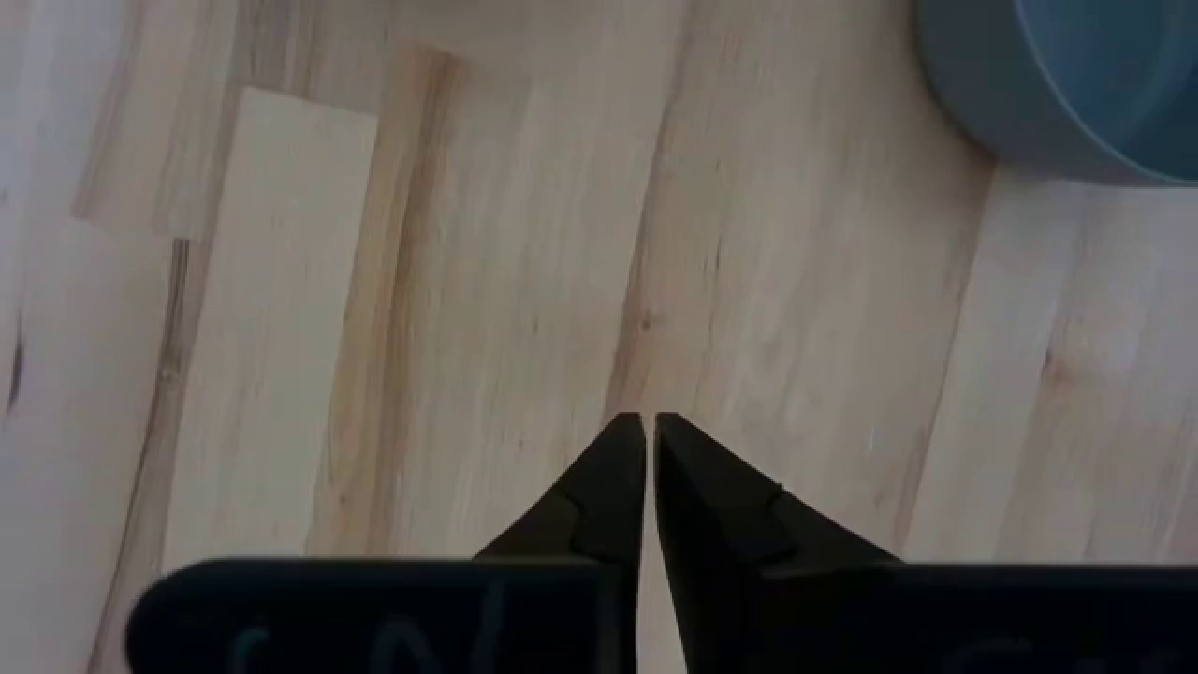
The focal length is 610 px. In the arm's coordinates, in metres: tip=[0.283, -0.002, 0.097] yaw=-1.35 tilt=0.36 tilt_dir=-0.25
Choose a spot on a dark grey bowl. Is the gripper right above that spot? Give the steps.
Dark grey bowl: at (1021, 83)
Going straight down, the gripper lands at: (581, 389)
Offset right in the image: about 0.129 m
Offset up in the image: about 0.097 m
Image right, in the arm's axes = (cos(yaw), sin(yaw)) = (cos(-1.35), sin(-1.35)) = (0.219, -0.976)
Image up, in the arm's axes = (-sin(yaw), cos(yaw)) = (0.976, 0.219)
Move = offset right * image right + offset up * image up = 0.129 * (0.219, -0.976) + 0.097 * (0.976, 0.219) = (0.123, -0.105) m
Goal = tip + move = (0.283, -0.002) + (0.123, -0.105) = (0.406, -0.107) m
Length of the move = sqrt(0.123^2 + (-0.105)^2) = 0.162 m
Lined up (within 0.02 m)? 0.162 >= 0.02, so no
